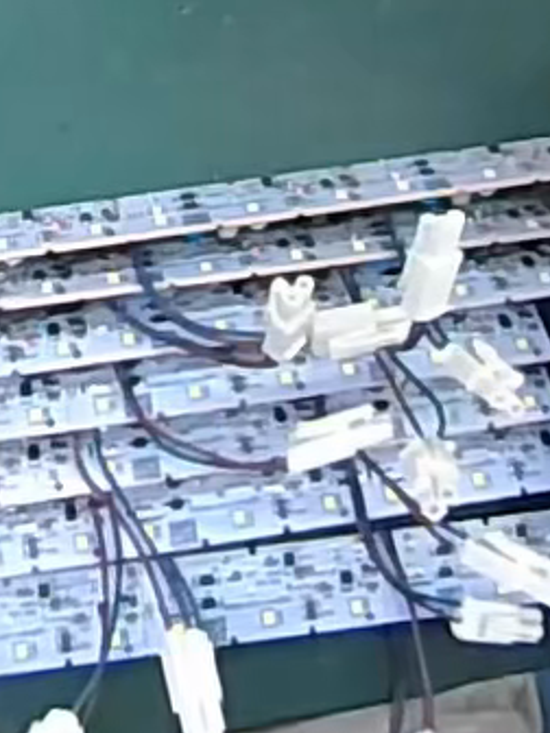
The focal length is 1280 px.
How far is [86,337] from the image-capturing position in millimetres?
331

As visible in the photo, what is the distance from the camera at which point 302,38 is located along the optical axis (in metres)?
0.344

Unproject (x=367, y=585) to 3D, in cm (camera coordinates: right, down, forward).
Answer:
(2.5, 5.7, 35.8)

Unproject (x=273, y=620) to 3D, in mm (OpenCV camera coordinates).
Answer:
(0, 66, 355)

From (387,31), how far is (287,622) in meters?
0.162

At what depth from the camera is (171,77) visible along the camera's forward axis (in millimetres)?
340

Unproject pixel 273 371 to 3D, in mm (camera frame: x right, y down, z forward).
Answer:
(0, 1, 339)

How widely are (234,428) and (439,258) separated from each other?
0.287 ft

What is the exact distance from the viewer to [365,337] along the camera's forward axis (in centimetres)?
30.6

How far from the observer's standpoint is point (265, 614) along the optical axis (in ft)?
1.165

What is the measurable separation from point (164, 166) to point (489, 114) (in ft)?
0.307

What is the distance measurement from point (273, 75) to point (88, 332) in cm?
8.6

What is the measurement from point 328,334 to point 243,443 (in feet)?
0.158

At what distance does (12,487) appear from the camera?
1.079 ft

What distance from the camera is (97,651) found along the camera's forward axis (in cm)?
34.4

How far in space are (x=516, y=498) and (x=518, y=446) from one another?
14 millimetres

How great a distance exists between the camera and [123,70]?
13.25 inches

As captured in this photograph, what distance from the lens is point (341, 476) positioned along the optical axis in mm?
347
